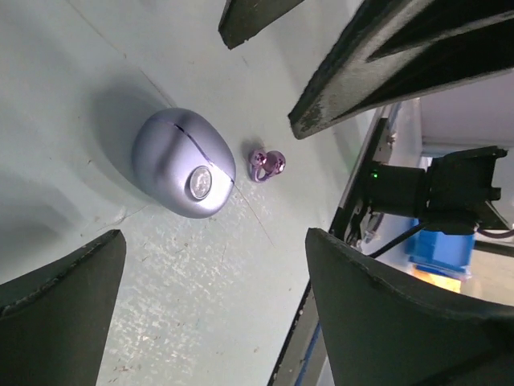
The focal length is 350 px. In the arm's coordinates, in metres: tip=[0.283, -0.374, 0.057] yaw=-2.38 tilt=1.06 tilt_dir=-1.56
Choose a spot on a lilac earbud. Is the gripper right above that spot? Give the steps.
Lilac earbud: pixel (268, 161)
Going straight down, the gripper lands at: (143, 220)
Offset right in the image ≈ 0.109 m
Offset up in the image ≈ 0.023 m
Image right, in the arm's axes = (cos(yaw), sin(yaw)) = (cos(-2.38), sin(-2.38)) = (-0.724, -0.690)
Image up, in the arm's axes = (-sin(yaw), cos(yaw)) = (0.690, -0.724)
Move = offset right × image right + offset up × image up = 0.109 × (-0.724, -0.690) + 0.023 × (0.690, -0.724) = (-0.063, -0.092) m
Target = tip + move = (0.283, -0.374) + (-0.063, -0.092) = (0.220, -0.466) m
Distance to move = √((-0.063)² + (-0.092)²) = 0.112 m
Lined up (within 0.02 m)? 0.112 ≥ 0.02, so no
